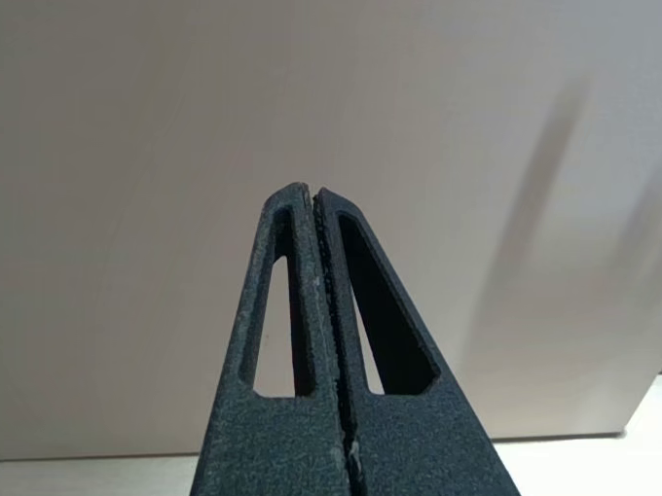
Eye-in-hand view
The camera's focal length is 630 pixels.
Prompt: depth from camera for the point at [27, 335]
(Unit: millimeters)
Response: 688 mm

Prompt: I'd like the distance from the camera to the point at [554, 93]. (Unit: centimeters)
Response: 55.7 cm

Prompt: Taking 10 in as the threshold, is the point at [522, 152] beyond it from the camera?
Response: yes

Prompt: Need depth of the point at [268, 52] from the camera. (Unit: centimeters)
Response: 49.9 cm

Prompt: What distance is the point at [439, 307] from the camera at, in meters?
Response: 0.724 m

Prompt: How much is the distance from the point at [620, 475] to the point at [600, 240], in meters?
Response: 0.403 m

